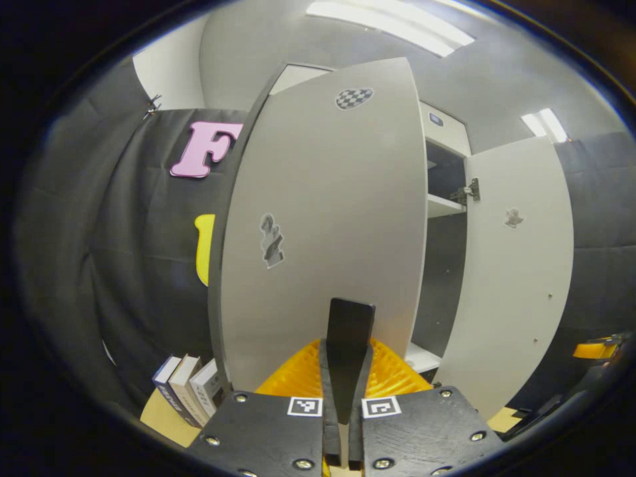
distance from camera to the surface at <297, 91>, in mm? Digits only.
189

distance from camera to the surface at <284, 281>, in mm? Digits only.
162

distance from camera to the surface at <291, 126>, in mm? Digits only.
183

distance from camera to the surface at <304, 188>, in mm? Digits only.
168

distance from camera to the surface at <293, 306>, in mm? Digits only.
153

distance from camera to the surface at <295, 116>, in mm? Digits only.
184

